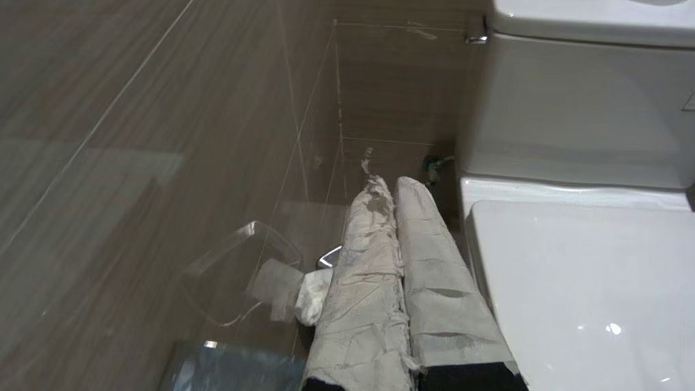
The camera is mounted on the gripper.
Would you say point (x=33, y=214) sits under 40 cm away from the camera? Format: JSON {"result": true}
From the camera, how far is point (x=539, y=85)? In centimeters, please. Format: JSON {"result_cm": 65.2}
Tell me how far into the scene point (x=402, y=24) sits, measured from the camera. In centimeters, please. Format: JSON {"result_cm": 91.2}
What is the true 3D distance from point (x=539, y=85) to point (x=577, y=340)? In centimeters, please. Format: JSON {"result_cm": 36.8}
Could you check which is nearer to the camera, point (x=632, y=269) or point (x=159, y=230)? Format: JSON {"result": "point (x=159, y=230)"}
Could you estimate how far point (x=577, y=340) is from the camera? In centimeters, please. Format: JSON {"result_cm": 58.3}
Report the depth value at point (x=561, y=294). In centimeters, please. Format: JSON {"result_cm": 62.9}
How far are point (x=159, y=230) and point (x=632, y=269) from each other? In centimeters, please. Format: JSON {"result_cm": 66.1}
